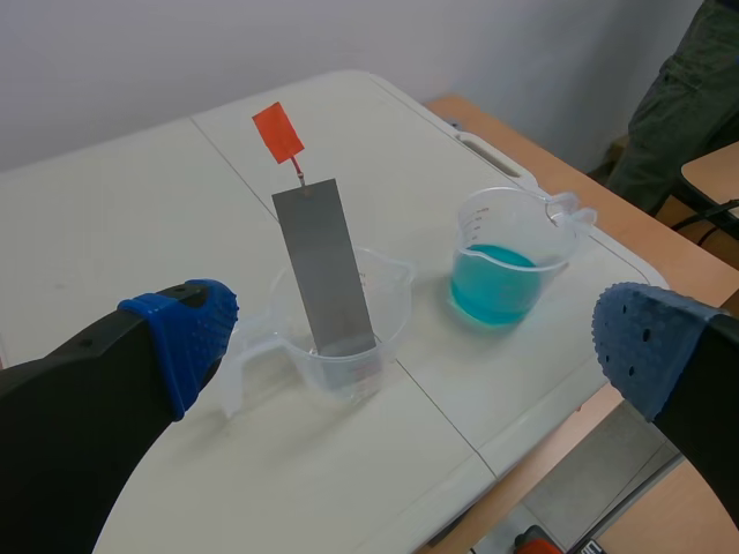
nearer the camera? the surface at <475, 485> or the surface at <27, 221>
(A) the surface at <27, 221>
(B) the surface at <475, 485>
(B)
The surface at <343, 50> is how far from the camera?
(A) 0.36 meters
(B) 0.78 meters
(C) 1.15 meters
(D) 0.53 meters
(B)
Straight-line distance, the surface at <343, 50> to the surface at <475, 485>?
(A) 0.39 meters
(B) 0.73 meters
(B)
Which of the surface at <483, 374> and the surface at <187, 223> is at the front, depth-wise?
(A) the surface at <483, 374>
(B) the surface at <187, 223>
(A)
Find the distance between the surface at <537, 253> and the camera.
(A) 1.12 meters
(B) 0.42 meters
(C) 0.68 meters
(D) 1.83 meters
(B)
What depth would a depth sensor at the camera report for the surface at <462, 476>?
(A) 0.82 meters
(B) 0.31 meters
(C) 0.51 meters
(B)
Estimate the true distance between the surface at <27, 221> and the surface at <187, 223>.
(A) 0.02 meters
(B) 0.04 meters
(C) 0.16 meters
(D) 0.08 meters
(C)
